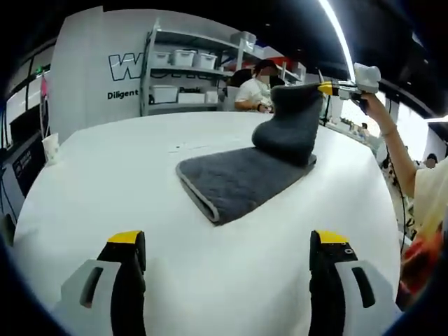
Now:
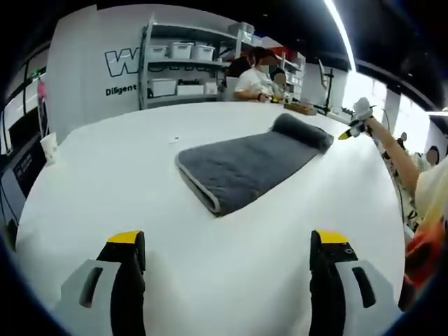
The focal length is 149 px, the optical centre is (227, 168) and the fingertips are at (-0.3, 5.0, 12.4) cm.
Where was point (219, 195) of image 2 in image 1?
[219, 205]
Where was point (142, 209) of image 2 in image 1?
[143, 215]
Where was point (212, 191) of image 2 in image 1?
[212, 201]
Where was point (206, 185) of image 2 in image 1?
[206, 195]
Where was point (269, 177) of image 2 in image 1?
[267, 188]
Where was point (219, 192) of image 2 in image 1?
[218, 202]
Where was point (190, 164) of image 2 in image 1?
[191, 174]
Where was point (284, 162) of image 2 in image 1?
[281, 174]
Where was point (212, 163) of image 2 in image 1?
[212, 174]
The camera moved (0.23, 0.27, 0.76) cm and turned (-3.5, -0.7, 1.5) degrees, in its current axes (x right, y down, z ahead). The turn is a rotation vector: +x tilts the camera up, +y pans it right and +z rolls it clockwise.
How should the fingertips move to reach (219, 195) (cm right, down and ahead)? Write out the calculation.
Same point in image 1: (219, 205)
Lens distortion: small
Corrected for the turn = (219, 205) rotated by (3.5, 0.7, -1.5) degrees = (222, 196)
Parallax in x = 222 - 219 = 3 px, too small to triangulate
Depth ≈ 18.3 cm
Right of the camera = (x - centre x) · depth / focal length = (219 - 227) · 18.3 / 149 = -1.0 cm
Down from the camera = (y - centre y) · depth / focal length = (195 - 168) · 18.3 / 149 = 3.3 cm
Offset = (right, down, depth) - fingertips = (-1.0, 3.3, 18.3) - (-0.3, 5.0, 12.4) = (-0.7, -1.7, 5.9) cm
Between the fingers? no
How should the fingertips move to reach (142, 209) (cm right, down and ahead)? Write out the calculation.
Same point in image 1: (143, 215)
Lens distortion: too large to triangulate
Depth ≈ 16.5 cm
Right of the camera ≈ -11.0 cm
Down from the camera ≈ 5.4 cm
Offset = (right, down, depth) - fingertips = (-11.0, 5.4, 16.5) - (-0.3, 5.0, 12.4) = (-10.7, 0.4, 4.1) cm
Between the fingers? no
